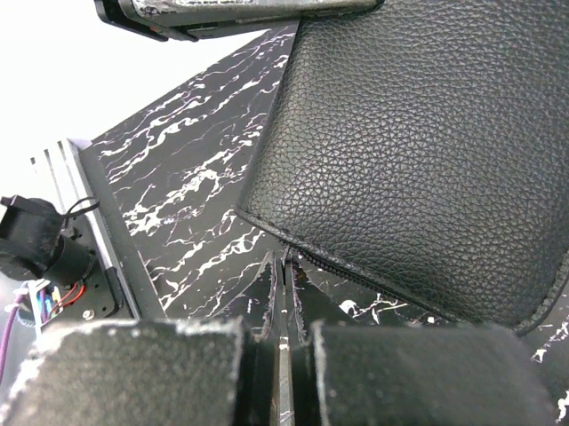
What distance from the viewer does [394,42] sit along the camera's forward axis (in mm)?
117

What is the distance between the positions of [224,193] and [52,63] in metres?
0.381

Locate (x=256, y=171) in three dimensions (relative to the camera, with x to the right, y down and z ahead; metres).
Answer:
(-0.012, -0.017, 0.130)

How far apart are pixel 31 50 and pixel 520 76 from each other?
696 millimetres

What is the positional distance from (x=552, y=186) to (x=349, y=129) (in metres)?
0.064

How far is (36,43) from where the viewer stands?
21.67 inches

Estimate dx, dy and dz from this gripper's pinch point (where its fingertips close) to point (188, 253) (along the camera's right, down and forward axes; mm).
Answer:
(-137, 32, 338)

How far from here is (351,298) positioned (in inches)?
16.02

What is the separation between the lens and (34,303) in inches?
19.95

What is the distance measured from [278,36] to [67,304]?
59.3 cm

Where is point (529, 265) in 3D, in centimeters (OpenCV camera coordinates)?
(7.4, 1.5, 10.5)

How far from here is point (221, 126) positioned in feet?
1.949

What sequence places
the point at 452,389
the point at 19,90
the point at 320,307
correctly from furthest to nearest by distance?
the point at 19,90, the point at 320,307, the point at 452,389

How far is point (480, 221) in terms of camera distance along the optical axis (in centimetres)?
10.8

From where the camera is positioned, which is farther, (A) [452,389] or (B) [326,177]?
(B) [326,177]

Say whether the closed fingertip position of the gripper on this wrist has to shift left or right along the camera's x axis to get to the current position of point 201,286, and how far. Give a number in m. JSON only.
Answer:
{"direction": "left", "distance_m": 0.113}

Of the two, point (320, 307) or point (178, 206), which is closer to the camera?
point (320, 307)

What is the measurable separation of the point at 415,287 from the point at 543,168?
0.053 meters

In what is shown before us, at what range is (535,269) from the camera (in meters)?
0.105

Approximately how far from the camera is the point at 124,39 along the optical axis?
60.8cm

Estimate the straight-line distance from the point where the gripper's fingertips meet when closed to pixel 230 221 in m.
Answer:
0.357

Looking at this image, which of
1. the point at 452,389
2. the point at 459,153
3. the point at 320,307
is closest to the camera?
the point at 452,389

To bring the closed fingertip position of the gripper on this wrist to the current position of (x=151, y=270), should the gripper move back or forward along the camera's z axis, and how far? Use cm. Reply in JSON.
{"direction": "forward", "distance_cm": 34.0}

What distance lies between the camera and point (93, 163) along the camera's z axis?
0.629 metres

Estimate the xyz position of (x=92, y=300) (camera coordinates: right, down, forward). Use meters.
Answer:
(-0.270, 0.115, 0.475)

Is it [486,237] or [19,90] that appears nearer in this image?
[486,237]

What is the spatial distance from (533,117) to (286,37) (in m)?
0.656
